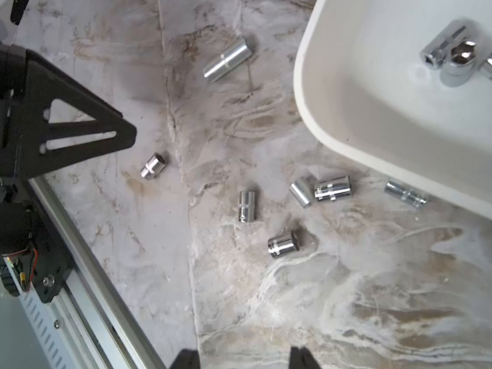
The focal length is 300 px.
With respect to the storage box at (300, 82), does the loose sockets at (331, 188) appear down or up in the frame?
down
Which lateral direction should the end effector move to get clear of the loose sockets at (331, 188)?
left
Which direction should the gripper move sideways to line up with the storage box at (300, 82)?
right
